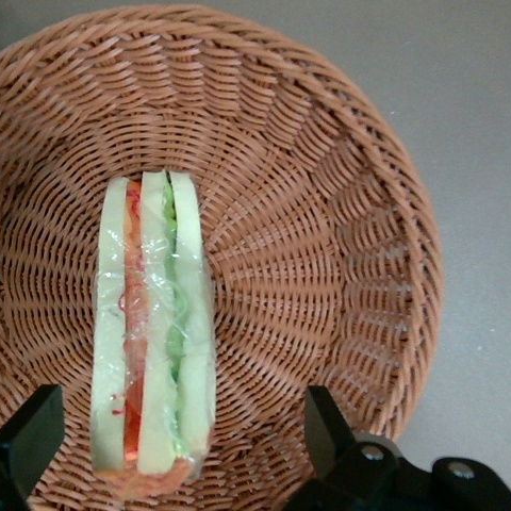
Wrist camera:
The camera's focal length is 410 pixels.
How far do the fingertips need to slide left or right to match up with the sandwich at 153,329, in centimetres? Roughly 1.4 centimetres left.
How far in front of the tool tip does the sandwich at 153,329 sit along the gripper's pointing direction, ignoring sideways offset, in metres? Something like 0.011 metres.
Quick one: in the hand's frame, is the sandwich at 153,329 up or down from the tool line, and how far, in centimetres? Move the gripper 2.3 centimetres up.
